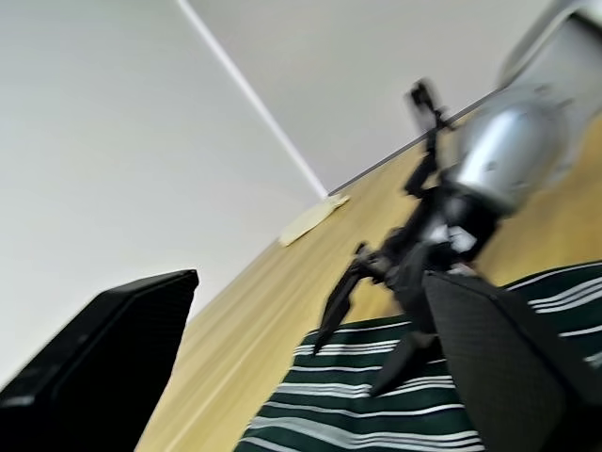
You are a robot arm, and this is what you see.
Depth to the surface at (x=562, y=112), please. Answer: Approx. 172 millimeters.
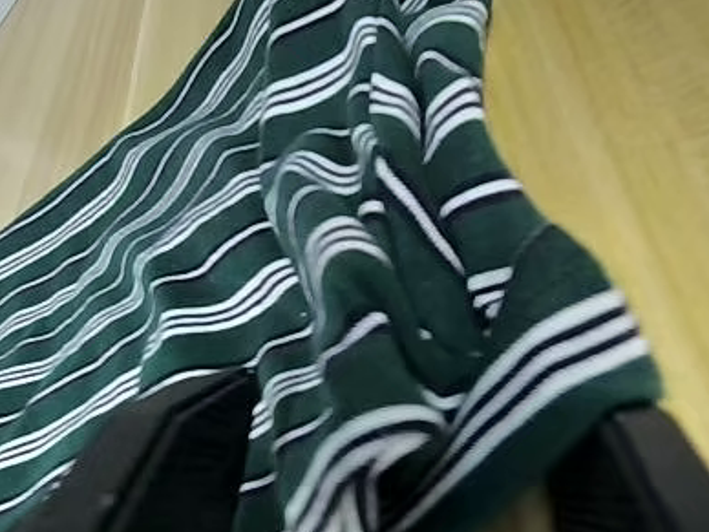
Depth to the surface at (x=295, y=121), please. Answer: Approx. 170 millimeters.
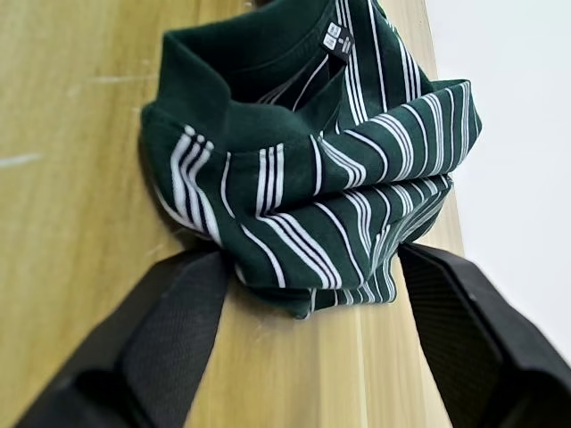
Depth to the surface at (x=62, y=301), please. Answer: Approx. 78 millimeters.
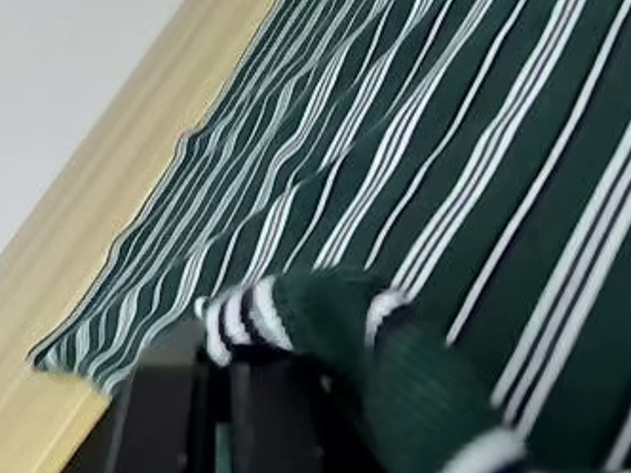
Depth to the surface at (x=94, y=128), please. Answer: Approx. 626 millimeters.
